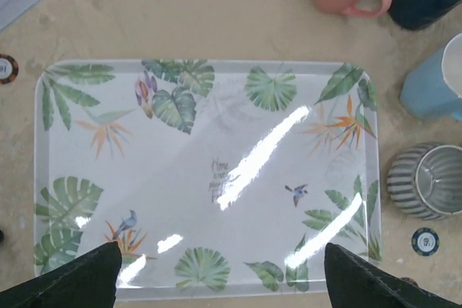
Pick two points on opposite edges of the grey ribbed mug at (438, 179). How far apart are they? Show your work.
Physical size ≈ 9.3 cm
Opposite edges: (434, 142), (443, 218)
Apparent size = √((443 - 434)² + (218 - 142)²) = 77 px
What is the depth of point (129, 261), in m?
0.445
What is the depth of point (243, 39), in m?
0.476
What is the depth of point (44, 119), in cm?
44.1
